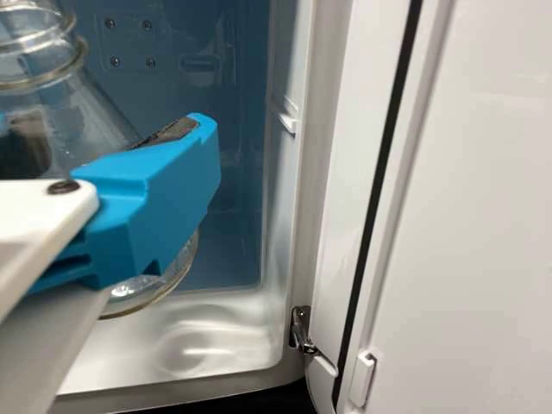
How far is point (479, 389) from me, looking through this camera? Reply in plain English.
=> The distance between the lens and point (479, 389) is 14.6 centimeters.
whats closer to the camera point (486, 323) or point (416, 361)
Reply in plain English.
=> Of point (486, 323) and point (416, 361), the camera is closer to point (486, 323).
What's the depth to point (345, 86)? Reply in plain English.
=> Along the camera's viewing axis, point (345, 86) is 16.0 centimeters out.
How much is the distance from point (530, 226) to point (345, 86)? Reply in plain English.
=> Point (345, 86) lies at a distance from point (530, 226) of about 8.7 centimeters.
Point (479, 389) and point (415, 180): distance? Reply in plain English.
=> Point (479, 389) and point (415, 180) sit about 8.4 centimeters from each other.
